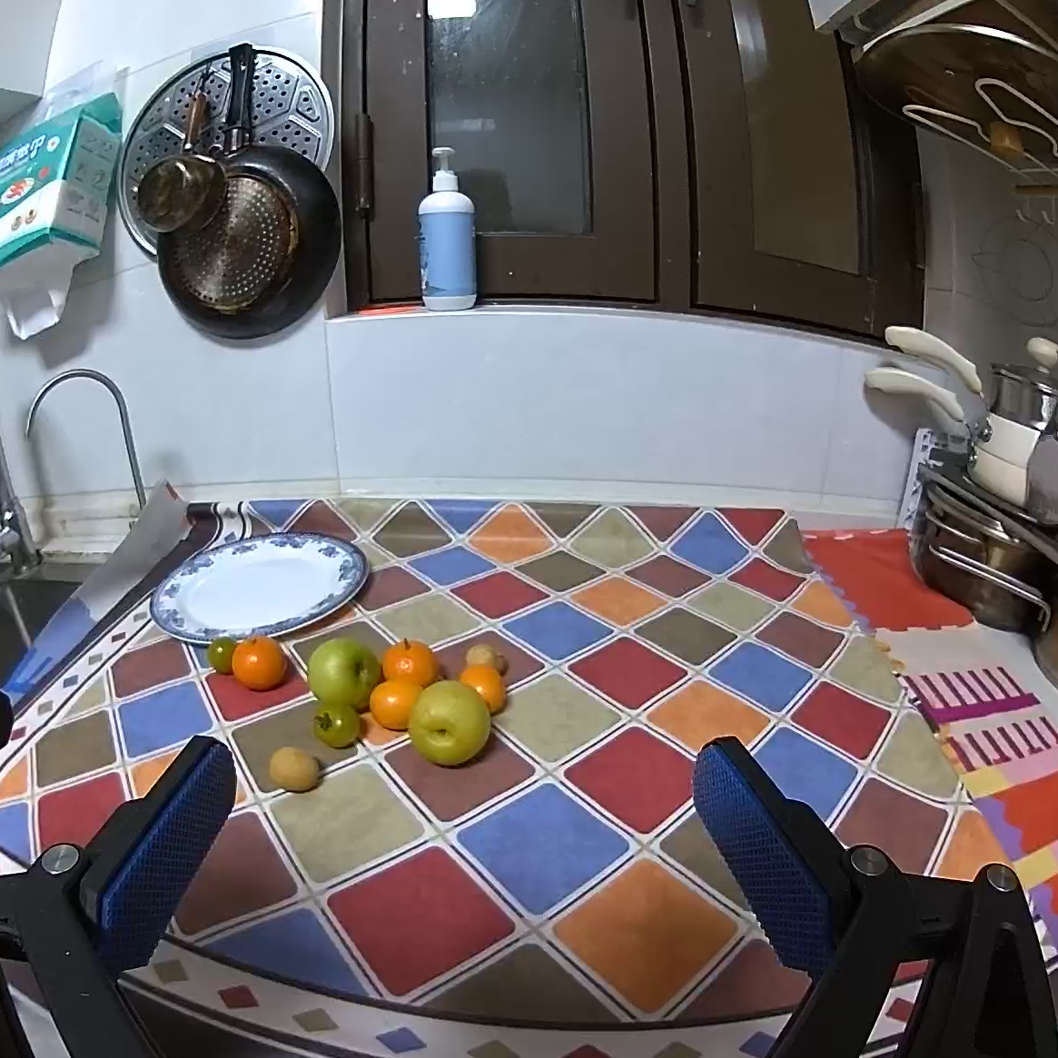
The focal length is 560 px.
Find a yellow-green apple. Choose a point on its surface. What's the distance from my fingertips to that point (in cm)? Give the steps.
Where the fingertips would meet: pixel (468, 727), depth ≈ 12.9 cm
Yellow-green apple: pixel (449, 721), depth ≈ 31.0 cm
Ahead = object depth − fingertip depth = 31.0 − 12.9 = 18.1 cm
Right of the fingertips ≈ -0.9 cm
Down from the fingertips ≈ 4.8 cm
Straight-line distance = √(ahead² + right² + down²) = √(18.1² + (-0.9)² + 4.8²) = 18.7 cm
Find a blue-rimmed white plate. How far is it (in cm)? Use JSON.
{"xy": [260, 588], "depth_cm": 53.2}
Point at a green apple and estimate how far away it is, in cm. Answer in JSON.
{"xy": [342, 670], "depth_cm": 35.2}
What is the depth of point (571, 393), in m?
0.576
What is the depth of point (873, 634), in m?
0.422
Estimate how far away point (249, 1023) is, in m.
0.173
